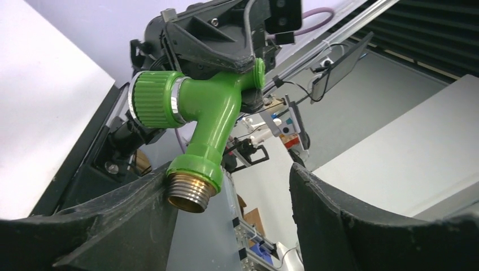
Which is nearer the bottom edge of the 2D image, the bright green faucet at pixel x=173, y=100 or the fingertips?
the fingertips
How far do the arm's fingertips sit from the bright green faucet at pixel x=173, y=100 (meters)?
0.053 m
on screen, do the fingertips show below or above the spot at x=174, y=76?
below
